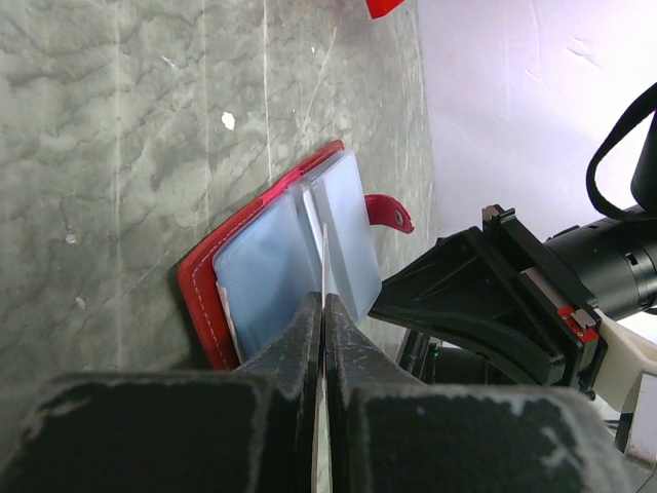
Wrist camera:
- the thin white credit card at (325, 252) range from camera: 188 mm
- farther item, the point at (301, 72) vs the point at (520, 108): the point at (520, 108)
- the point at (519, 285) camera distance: 211 mm
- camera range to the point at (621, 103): 516 mm
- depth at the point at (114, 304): 103 mm
